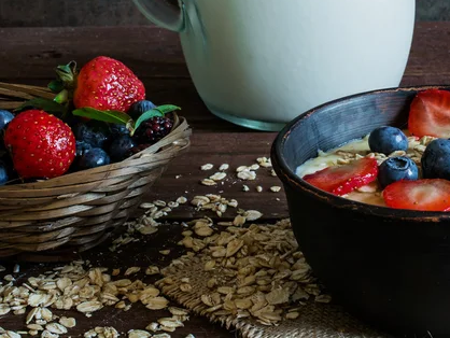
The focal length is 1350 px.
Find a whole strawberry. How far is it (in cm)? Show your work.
Position in the image: (40, 144)
Edge pixels: (11, 122), (68, 167)
Size in pixels = √((68 − 11)² + (167 − 122)²) = 73 px
Physical size ≈ 3.2 cm
Distance = focal length × physical size / size in pixels = 1350 × 3.2 / 73 = 59.2 cm
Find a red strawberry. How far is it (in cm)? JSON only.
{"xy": [423, 195], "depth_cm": 53.0}
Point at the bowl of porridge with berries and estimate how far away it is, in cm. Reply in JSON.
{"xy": [443, 202], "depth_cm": 52.7}
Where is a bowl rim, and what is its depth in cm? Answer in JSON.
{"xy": [446, 216], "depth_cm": 48.5}
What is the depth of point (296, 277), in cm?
58.2
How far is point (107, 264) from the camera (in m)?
0.61
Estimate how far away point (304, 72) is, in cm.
71.8
